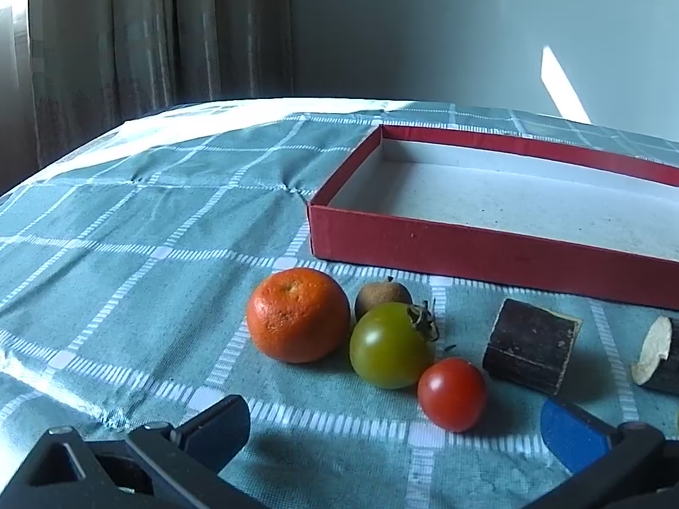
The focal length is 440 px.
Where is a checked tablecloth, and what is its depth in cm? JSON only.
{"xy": [112, 247], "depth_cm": 26.2}
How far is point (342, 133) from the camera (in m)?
0.469
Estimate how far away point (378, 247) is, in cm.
24.0
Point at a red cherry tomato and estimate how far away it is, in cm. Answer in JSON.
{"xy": [451, 395], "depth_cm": 15.2}
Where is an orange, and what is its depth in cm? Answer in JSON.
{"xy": [298, 314], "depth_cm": 17.3}
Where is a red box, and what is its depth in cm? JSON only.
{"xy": [551, 265], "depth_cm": 22.3}
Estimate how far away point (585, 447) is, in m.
0.105
